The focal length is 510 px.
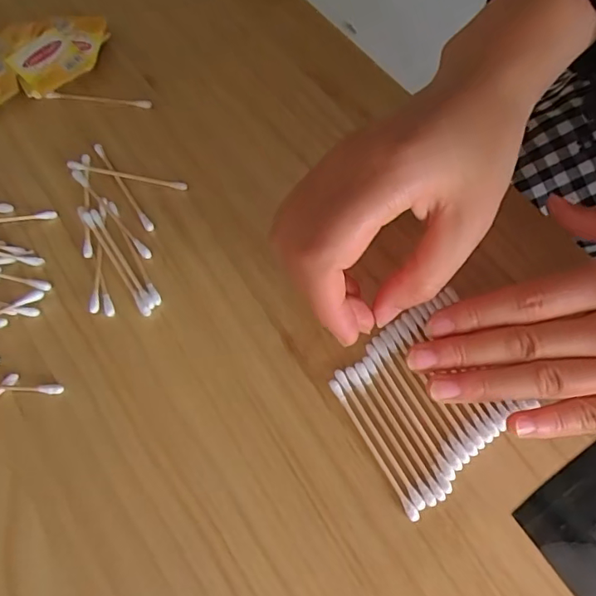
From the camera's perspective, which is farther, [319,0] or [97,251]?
[319,0]

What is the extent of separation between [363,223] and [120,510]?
0.168 meters

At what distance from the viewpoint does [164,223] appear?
29.0 cm

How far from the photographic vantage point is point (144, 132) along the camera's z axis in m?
0.323

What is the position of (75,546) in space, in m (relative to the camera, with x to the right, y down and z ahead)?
(-0.099, 0.110, 0.224)

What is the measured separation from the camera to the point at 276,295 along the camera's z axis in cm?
26.8

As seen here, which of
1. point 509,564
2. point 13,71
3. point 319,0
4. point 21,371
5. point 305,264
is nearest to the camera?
point 305,264

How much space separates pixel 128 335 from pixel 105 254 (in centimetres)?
5.0

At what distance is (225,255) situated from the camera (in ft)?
0.925

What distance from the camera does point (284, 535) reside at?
0.738 ft

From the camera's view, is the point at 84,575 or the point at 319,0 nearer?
the point at 84,575

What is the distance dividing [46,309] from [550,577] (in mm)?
273

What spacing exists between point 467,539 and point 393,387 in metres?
0.073

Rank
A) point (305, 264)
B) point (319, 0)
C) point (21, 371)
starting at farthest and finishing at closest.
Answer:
point (319, 0) > point (21, 371) > point (305, 264)

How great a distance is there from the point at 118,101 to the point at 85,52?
4.2cm

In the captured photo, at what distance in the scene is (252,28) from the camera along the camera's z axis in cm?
36.6

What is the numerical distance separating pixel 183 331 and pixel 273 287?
0.052 m

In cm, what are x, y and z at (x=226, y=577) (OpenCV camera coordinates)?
(-3.1, 12.1, 21.9)

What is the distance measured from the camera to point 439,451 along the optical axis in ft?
0.758

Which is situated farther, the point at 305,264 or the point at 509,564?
the point at 509,564

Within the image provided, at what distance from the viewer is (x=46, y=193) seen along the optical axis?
300 millimetres

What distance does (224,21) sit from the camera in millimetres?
368

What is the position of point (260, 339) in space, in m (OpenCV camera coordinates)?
(-0.019, 0.021, 0.257)
